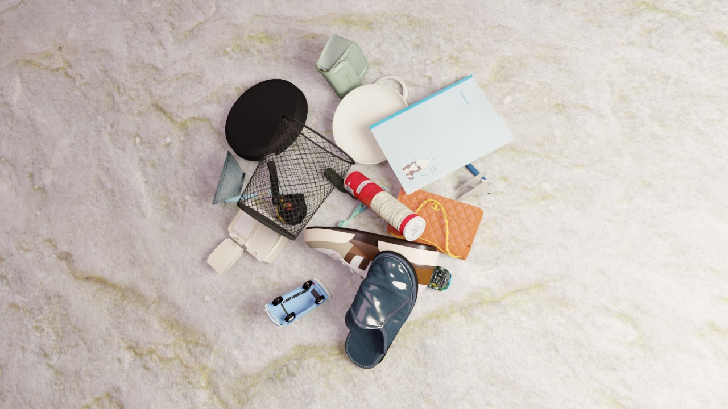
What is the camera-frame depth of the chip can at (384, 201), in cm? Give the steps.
Edges: (345, 177), (421, 234)
Physical size across the line of sight ~ 19.6 cm
Apparent size = sqrt((421 - 345)**2 + (234 - 177)**2) = 95 px
Focal length ~ 520 px
Distance = focal length * physical size / apparent size = 520 * 19.6 / 95 = 107.3 cm
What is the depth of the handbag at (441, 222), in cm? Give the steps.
Edges: (397, 196), (479, 225)
Physical size across the line of sight ~ 17.7 cm
Apparent size = sqrt((479 - 397)**2 + (225 - 196)**2) = 87 px
Distance = focal length * physical size / apparent size = 520 * 17.7 / 87 = 105.8 cm
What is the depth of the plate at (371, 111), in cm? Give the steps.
Edges: (378, 79), (378, 163)
Physical size across the line of sight ~ 19.0 cm
Apparent size = 163 - 79 = 84 px
Distance = focal length * physical size / apparent size = 520 * 19.0 / 84 = 117.6 cm
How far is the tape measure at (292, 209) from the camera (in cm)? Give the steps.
Edges: (276, 209), (307, 209)
Physical size across the line of sight ~ 7.1 cm
Apparent size = 307 - 276 = 31 px
Distance = focal length * physical size / apparent size = 520 * 7.1 / 31 = 119.1 cm
